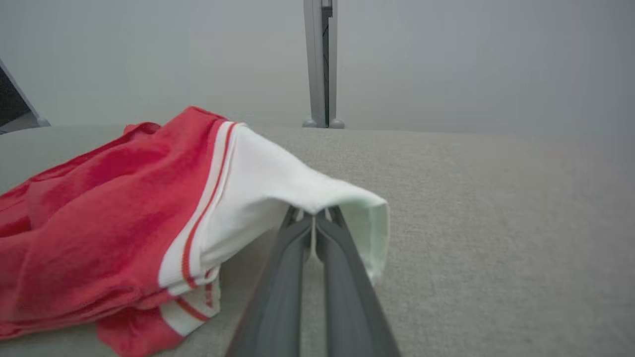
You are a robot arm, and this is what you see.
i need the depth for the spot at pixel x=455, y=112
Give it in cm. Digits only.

55.6

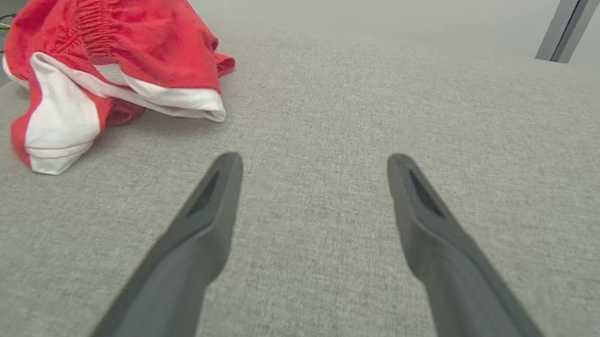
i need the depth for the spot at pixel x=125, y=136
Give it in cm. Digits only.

26.1

